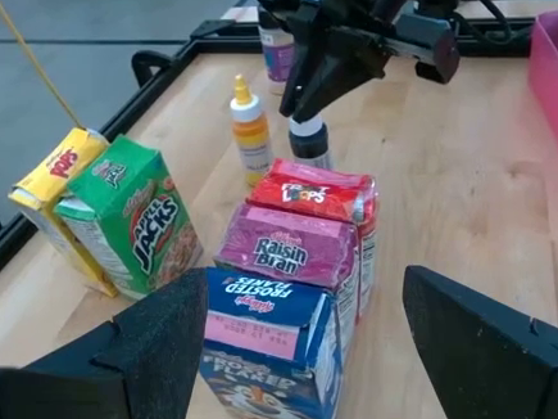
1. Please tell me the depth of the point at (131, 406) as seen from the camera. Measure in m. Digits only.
0.061
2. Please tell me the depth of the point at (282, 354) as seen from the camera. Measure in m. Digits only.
0.180
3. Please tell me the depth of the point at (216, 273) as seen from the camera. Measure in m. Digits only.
0.209
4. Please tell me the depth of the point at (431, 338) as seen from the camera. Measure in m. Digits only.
0.092
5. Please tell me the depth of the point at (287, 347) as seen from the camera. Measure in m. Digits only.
0.180
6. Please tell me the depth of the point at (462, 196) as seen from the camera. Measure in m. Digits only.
0.383
